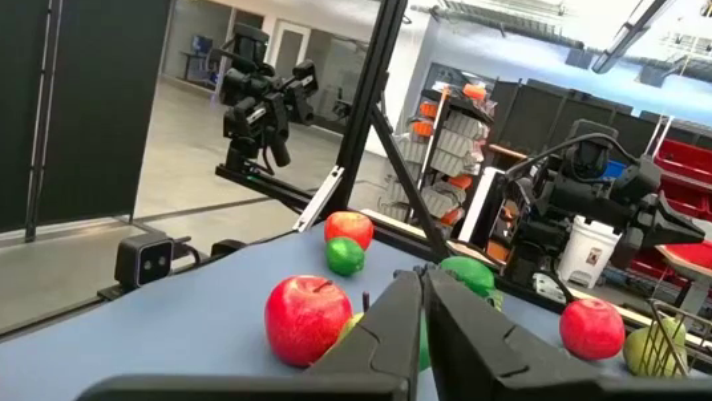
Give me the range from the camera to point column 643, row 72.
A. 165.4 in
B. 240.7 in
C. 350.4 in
A.

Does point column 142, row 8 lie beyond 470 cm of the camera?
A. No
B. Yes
A.

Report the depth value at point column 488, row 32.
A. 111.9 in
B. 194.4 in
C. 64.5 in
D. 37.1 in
B.

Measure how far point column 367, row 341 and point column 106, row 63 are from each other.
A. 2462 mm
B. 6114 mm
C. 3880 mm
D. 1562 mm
A.

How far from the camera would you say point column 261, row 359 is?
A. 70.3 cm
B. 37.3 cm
B.

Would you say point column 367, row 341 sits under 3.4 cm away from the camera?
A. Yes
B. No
B.

